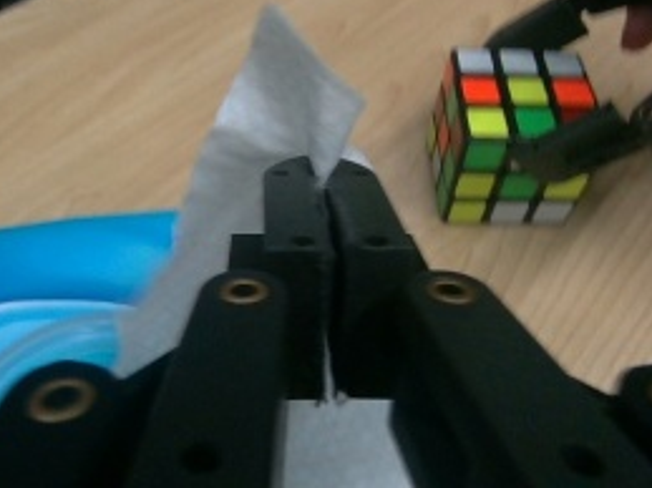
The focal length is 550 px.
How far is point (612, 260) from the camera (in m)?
0.237
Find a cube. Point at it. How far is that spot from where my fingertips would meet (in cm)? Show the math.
Where the fingertips would meet: pixel (311, 223), depth: about 11.4 cm
Cube: pixel (514, 91), depth: about 22.5 cm
Forward = object depth - fingertip depth = 22.5 - 11.4 = 11.1 cm
Right of the fingertips: about 9.4 cm
Down from the fingertips: about -4.7 cm
Total distance = sqrt(forward^2 + right^2 + down^2) = sqrt(11.1^2 + 9.4^2 + (-4.7)^2) = 15.3 cm
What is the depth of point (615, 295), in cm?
22.6
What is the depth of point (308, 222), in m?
0.085
